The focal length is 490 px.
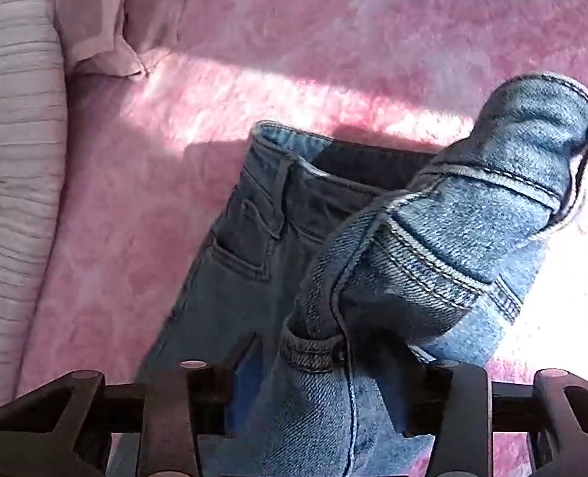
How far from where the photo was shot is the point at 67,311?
0.537 meters

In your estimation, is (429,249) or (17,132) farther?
(17,132)

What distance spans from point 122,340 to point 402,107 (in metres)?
0.327

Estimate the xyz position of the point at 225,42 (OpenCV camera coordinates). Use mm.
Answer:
(-72, -200, 477)

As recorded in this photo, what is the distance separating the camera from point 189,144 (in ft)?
1.522

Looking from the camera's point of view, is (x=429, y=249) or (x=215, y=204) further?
(x=215, y=204)

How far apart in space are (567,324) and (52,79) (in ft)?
1.984

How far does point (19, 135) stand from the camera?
1.801 feet

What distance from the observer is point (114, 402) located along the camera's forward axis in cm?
8.5

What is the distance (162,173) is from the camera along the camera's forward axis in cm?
48.0

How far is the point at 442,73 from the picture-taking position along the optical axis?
0.297 m

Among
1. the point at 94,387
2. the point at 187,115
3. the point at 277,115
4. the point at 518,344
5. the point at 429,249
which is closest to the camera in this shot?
the point at 94,387

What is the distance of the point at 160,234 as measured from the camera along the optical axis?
0.451m

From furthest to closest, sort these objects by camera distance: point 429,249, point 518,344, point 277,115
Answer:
point 277,115 > point 518,344 > point 429,249

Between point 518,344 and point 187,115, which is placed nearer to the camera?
point 518,344

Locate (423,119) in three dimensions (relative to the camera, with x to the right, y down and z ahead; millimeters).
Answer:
(81, -74, 296)

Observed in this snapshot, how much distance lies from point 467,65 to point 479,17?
39 millimetres

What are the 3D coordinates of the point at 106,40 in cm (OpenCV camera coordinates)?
(-22.4, -23.2, 52.3)

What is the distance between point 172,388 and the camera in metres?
0.087

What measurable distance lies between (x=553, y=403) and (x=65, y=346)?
0.550m

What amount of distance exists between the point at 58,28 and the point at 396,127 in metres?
0.476

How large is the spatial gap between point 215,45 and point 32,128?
0.263 meters

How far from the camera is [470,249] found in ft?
0.393
